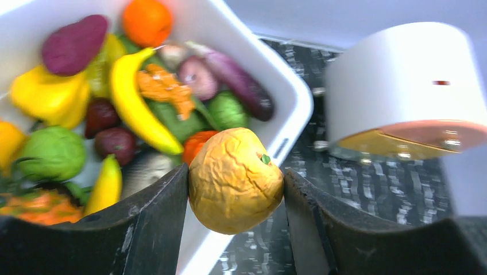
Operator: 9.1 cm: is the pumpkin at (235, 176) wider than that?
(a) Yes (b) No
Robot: (b) No
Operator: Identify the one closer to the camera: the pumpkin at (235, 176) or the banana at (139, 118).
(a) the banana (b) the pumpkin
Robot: (b) the pumpkin
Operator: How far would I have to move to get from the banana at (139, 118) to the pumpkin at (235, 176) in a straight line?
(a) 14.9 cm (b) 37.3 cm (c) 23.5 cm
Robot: (c) 23.5 cm
